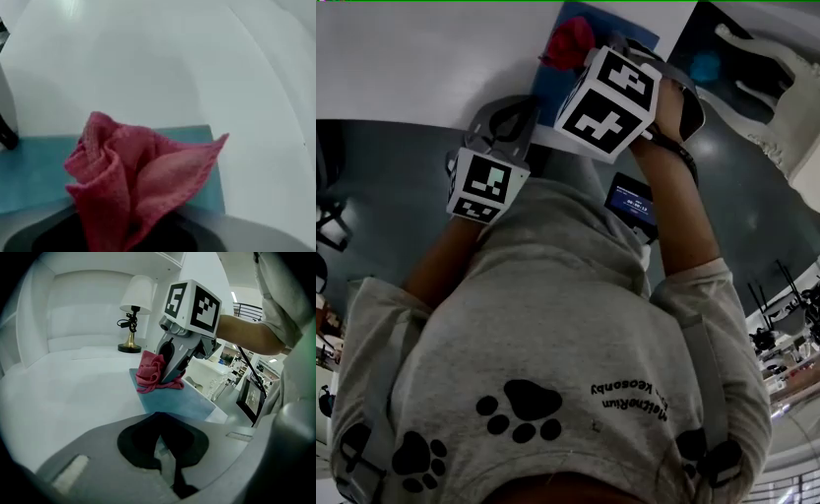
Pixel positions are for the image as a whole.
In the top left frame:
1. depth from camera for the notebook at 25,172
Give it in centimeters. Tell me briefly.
The distance between the lens and the notebook at 25,172 is 10.7 cm.
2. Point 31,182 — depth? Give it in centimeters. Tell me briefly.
The depth of point 31,182 is 10.6 cm.
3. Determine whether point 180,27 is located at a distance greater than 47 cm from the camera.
no
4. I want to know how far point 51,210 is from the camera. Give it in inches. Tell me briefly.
From the lens, point 51,210 is about 2.7 in away.
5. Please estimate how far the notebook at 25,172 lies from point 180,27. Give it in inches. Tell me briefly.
distance from the notebook at 25,172 to point 180,27 is roughly 10.1 in
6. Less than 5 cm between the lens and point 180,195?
no
